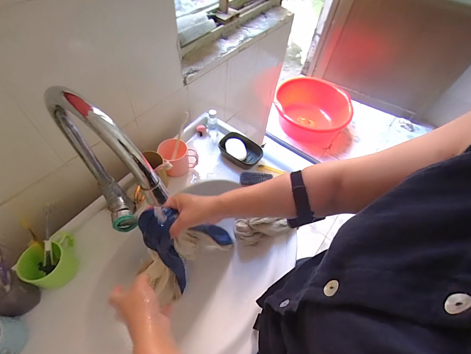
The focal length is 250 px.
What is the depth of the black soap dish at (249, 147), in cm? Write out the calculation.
Opposite edges: (222, 138), (258, 162)
True size ≈ 13.2 cm
Size in the image = √((258 − 222)² + (162 − 138)²) = 43 px
Distance = focal length × true size / size in the image = 250 × 13.2 / 43 = 76.7 cm
